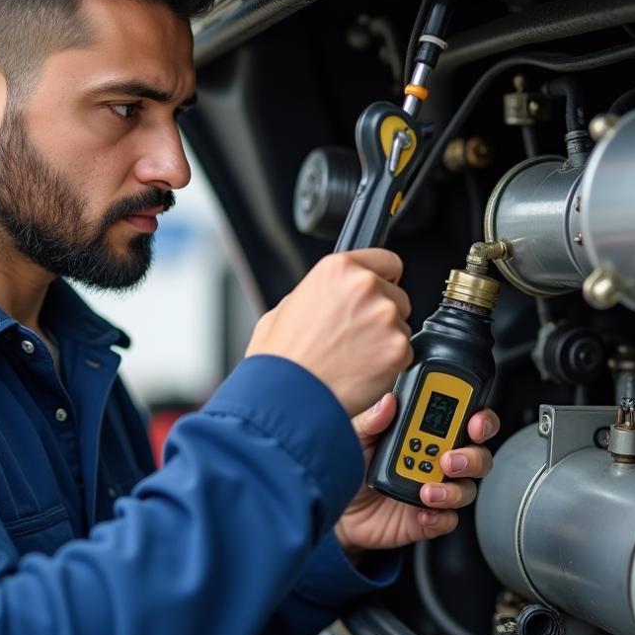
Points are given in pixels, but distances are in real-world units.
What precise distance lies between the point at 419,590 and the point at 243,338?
452cm

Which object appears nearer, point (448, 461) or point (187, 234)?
point (448, 461)

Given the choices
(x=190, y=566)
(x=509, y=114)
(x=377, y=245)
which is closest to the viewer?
(x=190, y=566)

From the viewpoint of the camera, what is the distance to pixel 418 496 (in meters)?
0.76

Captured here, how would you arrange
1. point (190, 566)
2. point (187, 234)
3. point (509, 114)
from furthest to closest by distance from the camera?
point (187, 234)
point (509, 114)
point (190, 566)

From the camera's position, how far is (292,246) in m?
1.10

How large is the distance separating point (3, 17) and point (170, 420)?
3422 mm

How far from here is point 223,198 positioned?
1151mm

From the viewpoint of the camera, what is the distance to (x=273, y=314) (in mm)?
659

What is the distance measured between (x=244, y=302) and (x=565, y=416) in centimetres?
488

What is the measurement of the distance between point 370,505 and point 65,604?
0.43 meters

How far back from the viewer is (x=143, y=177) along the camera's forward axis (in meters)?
0.86

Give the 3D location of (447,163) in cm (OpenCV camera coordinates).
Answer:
(12, -14, 96)

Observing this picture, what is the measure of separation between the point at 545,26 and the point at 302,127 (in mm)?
404

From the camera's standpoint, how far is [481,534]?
0.85 m

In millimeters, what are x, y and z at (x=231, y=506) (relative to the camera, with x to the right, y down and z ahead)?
(-48, 104, 572)

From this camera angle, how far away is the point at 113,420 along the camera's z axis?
3.56 ft

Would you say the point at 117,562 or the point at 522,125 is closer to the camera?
the point at 117,562

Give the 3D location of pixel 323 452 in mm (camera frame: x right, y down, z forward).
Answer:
(3, 77, 593)

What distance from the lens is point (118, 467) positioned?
1041 millimetres

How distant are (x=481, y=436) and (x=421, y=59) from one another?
0.27 meters

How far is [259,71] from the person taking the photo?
1.05 meters

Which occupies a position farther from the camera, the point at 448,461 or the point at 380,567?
the point at 380,567
